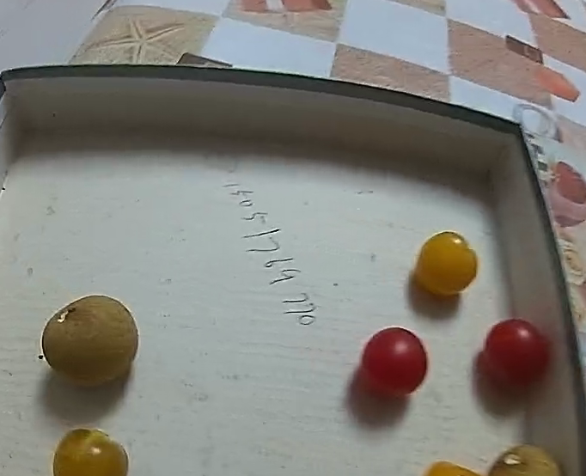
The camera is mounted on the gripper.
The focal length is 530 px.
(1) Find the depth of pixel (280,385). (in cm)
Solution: Estimated at 15.9 cm.
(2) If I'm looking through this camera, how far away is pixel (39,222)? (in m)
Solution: Maybe 0.182 m.
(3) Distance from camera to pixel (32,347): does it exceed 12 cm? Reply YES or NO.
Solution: YES.
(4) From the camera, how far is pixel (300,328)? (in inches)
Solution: 6.7 in, roughly.
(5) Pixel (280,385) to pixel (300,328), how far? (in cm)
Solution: approx 2.1 cm
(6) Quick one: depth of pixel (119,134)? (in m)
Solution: Close to 0.209 m.
